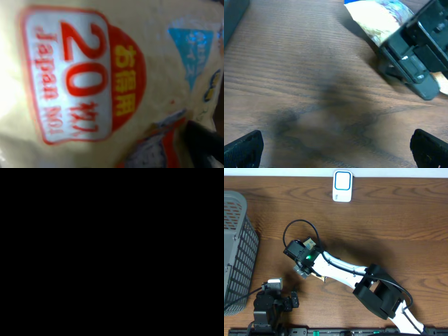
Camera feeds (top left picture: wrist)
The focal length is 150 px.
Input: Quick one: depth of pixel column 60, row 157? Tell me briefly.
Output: About 7.7 cm from the camera.
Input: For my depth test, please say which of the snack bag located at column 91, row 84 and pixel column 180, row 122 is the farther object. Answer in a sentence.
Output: I think pixel column 180, row 122.
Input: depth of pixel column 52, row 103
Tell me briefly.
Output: Approximately 7.4 cm.
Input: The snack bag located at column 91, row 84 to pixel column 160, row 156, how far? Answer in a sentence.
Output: My estimate is 5.5 cm.
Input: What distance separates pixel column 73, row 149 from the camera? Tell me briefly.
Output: Around 7.7 cm.
